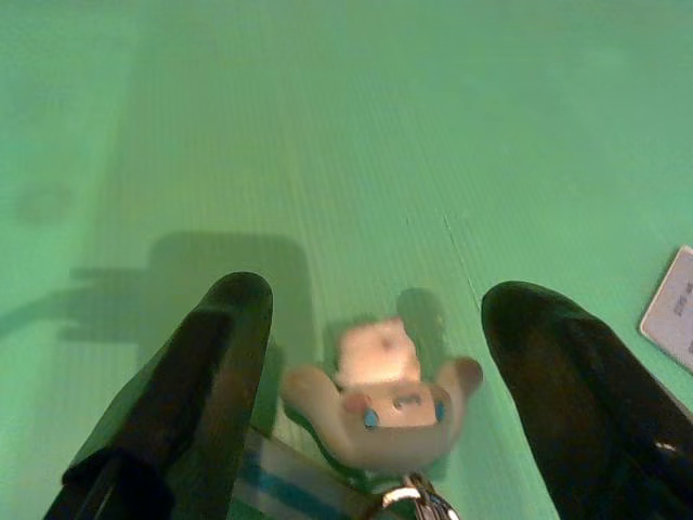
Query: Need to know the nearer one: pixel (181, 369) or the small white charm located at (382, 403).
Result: Going with pixel (181, 369).
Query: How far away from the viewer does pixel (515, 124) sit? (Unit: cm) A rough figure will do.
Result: It's 19 cm away.
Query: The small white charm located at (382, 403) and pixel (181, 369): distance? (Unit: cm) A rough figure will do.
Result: Roughly 6 cm.
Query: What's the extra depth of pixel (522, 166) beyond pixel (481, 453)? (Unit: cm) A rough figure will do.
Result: Roughly 5 cm.
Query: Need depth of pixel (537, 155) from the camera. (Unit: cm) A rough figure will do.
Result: The camera is 18 cm from pixel (537, 155).
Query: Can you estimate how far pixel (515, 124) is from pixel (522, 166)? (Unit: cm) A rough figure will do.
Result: About 2 cm.
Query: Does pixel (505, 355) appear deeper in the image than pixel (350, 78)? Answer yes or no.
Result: no
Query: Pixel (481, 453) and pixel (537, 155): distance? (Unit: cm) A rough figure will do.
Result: Best guess: 12 cm.
